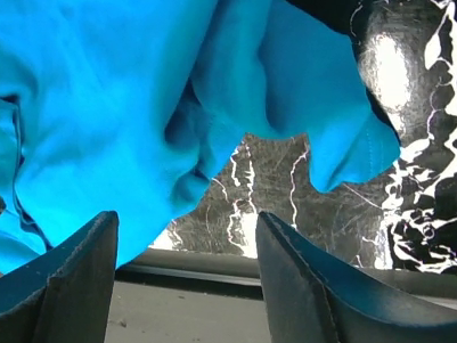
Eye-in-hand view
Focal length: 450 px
[request] How far must the end effector move forward until its tips are level with the cloth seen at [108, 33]? Answer in a sentence.
[reply] In the pointing direction, the distance still to close between the jaws and the cloth is 0.079 m.
[request] Is the arm lined up on the cloth, give or take 0.02 m?
[reply] No.
